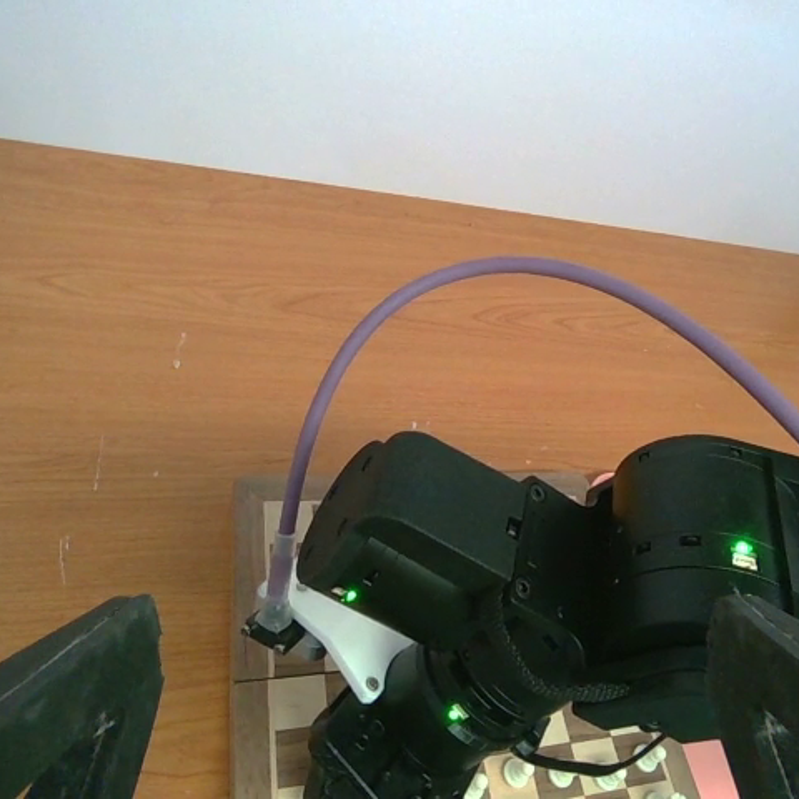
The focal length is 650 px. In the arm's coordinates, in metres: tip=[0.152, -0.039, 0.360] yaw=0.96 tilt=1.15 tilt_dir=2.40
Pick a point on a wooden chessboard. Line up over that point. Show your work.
Wooden chessboard: at (277, 691)
Going straight down, the gripper lands: below the image
Error right in the image ≈ -0.005 m
Error up in the image ≈ 0.080 m
Image right, in the arm's axes = (cos(yaw), sin(yaw)) = (cos(0.96), sin(0.96)) = (0.574, 0.819)
Image up, in the arm's axes = (-sin(yaw), cos(yaw)) = (-0.819, 0.574)
Move = error right * image right + error up * image up = -0.005 * (0.574, 0.819) + 0.080 * (-0.819, 0.574) = (-0.068, 0.042) m
New position = tip + move = (0.152, -0.039) + (-0.068, 0.042) = (0.084, 0.003) m
Length of the move = sqrt((-0.068)^2 + 0.042^2) = 0.080 m
Lined up already (within 0.02 m)? 0.080 >= 0.02, so no
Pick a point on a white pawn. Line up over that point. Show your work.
White pawn: at (516, 773)
Going straight down, the gripper lands: below the image
Error right in the image ≈ 0.144 m
Error up in the image ≈ 0.045 m
Image right, in the arm's axes = (cos(yaw), sin(yaw)) = (cos(0.96), sin(0.96)) = (0.574, 0.819)
Image up, in the arm's axes = (-sin(yaw), cos(yaw)) = (-0.819, 0.574)
Move = error right * image right + error up * image up = 0.144 * (0.574, 0.819) + 0.045 * (-0.819, 0.574) = (0.046, 0.144) m
New position = tip + move = (0.152, -0.039) + (0.046, 0.144) = (0.198, 0.105) m
Length of the move = sqrt(0.046^2 + 0.144^2) = 0.151 m
Lined up already (within 0.02 m)? 0.151 >= 0.02, so no
